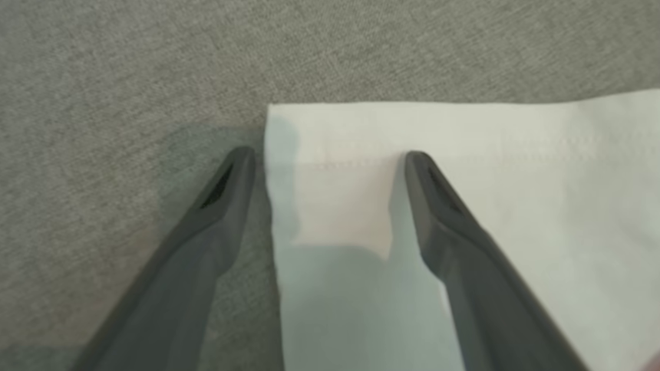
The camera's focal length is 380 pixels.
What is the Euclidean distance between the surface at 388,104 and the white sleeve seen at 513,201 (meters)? Looks like 0.046 meters.
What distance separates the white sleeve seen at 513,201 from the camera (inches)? Estimated at 4.4 inches.
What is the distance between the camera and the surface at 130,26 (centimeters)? About 9.8 centimeters from the camera.
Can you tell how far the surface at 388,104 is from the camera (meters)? It's about 0.108 meters away.
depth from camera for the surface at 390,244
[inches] The camera is 4.2 inches from the surface at 390,244.
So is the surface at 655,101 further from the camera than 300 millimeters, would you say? no
